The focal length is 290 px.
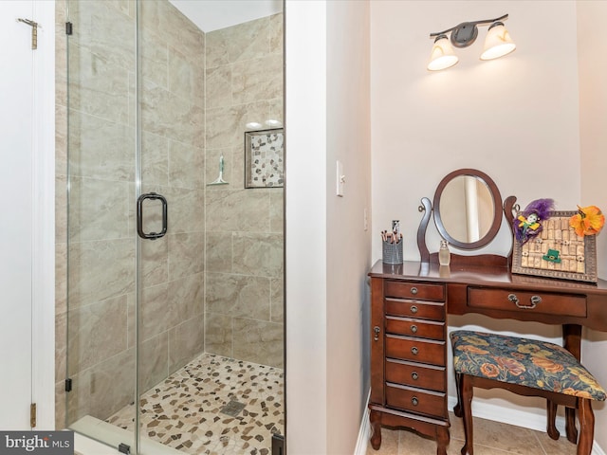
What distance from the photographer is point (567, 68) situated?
1.58 meters

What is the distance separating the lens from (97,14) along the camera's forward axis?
1.62 metres

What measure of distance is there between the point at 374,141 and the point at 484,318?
1.32 metres

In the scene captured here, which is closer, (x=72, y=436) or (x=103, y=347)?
(x=72, y=436)

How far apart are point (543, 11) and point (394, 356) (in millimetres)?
2083

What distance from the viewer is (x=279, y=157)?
2197 millimetres

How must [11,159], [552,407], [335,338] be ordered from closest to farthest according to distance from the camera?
[335,338] < [11,159] < [552,407]

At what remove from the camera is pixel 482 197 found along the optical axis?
1746 mm

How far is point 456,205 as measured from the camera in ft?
5.90

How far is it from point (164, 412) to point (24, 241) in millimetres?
1219

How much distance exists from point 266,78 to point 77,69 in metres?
1.21

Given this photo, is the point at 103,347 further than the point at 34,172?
Yes

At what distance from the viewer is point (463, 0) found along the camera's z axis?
176 cm

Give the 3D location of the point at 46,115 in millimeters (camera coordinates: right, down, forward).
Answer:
(-1262, -553, 1406)

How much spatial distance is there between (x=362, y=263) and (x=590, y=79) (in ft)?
4.92

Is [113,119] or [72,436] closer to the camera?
[72,436]

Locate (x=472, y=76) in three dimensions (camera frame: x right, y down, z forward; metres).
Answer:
(1.04, -0.93, 1.75)

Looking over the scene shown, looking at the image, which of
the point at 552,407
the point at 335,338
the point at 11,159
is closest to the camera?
the point at 335,338

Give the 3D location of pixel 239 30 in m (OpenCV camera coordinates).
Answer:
(-0.51, -1.58, 2.29)

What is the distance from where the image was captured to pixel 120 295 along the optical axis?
1732 mm

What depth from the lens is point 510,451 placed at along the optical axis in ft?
4.90

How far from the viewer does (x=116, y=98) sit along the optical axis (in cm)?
171

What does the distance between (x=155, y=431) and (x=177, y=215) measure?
136cm
